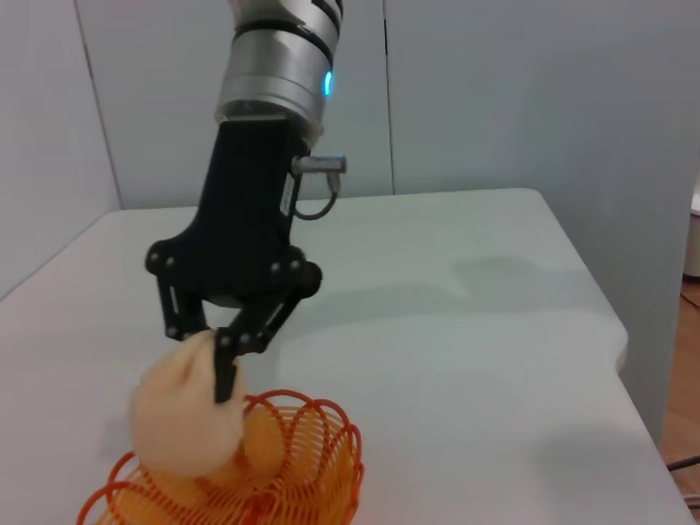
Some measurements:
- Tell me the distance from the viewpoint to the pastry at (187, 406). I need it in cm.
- 31.0 centimeters
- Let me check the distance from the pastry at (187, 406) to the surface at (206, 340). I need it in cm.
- 3.4 centimeters
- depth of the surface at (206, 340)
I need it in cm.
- 32.7 centimeters
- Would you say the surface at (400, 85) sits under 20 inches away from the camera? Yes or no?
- No
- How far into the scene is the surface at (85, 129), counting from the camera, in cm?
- 83.8 centimeters
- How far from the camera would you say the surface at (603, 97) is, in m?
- 0.806 meters
